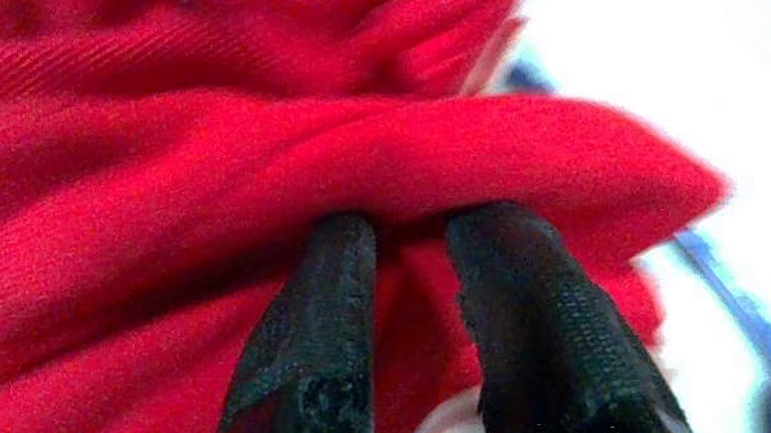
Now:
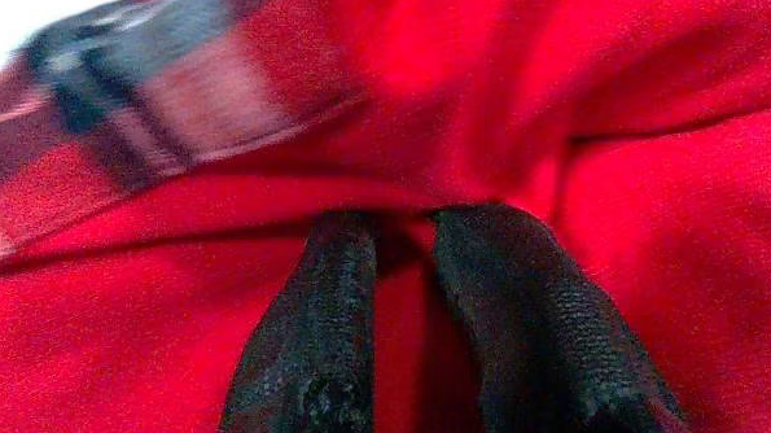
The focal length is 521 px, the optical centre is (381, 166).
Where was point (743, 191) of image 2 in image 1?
hidden
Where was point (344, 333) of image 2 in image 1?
on the gripper
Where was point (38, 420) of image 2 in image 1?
out of view
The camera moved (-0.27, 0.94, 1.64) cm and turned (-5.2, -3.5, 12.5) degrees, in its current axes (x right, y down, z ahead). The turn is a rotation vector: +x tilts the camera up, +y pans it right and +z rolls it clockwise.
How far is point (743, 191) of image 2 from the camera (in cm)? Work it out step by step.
Same point in image 1: hidden, so can't triangulate
Depth by eye ≈ 7.6 cm
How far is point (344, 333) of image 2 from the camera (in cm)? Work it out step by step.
Same point in image 1: it moves with the camera, so can't triangulate
Depth by eye ≈ 6.4 cm
